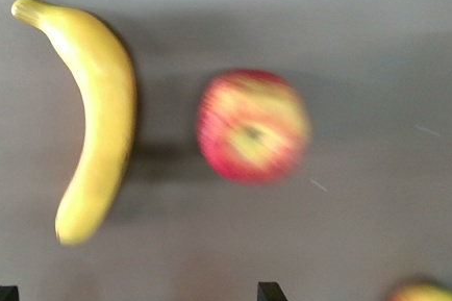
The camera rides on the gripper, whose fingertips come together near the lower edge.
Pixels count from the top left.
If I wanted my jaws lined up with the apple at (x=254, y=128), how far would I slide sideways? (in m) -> right by 0.064
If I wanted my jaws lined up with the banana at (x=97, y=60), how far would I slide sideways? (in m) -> left by 0.036
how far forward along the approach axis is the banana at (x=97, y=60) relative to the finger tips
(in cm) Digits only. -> 11.3
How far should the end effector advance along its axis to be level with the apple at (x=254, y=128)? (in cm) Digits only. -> 9.0
